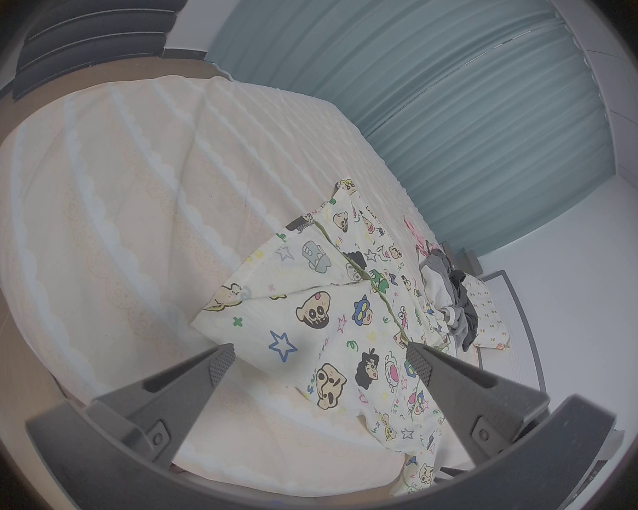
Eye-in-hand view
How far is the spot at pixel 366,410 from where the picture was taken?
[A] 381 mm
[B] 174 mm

[B]

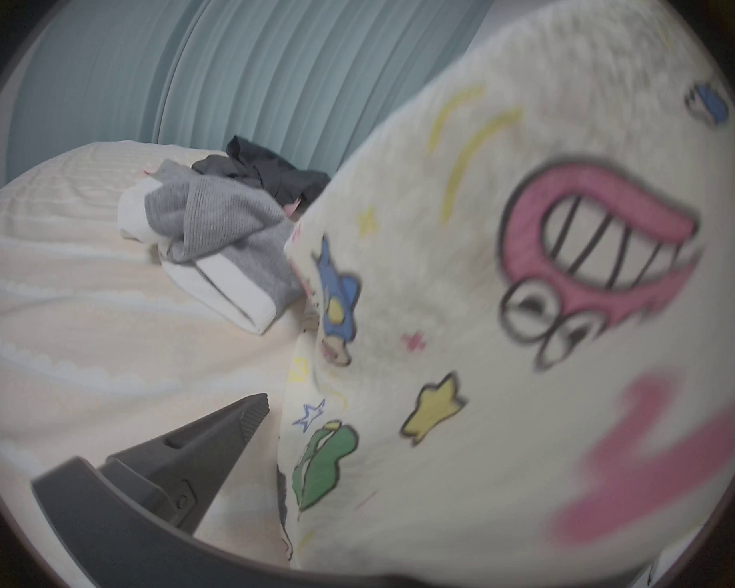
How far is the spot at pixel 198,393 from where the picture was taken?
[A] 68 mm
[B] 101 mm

[B]

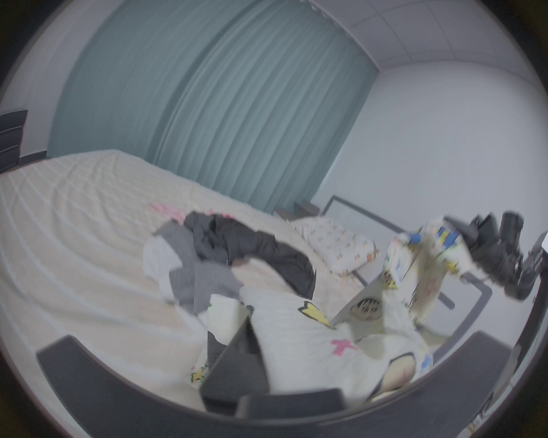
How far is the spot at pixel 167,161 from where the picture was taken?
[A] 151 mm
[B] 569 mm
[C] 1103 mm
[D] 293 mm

[C]

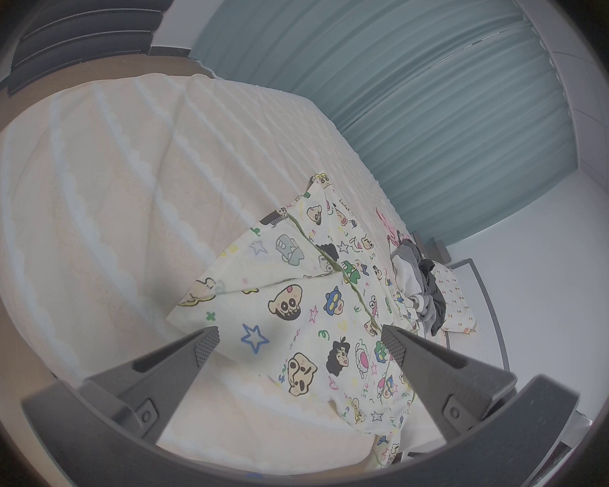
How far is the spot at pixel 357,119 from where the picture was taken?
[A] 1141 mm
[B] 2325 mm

[A]

